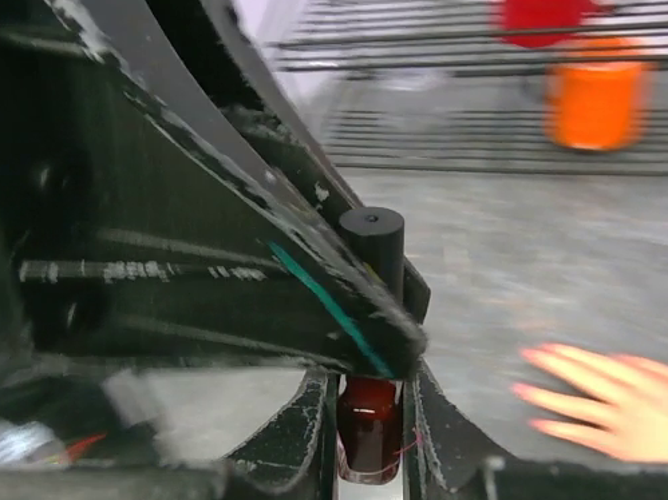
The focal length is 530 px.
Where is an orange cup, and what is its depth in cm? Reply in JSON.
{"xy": [596, 98], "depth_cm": 50.5}
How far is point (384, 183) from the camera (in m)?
0.598
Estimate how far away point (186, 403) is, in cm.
48.1
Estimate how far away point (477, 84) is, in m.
0.668
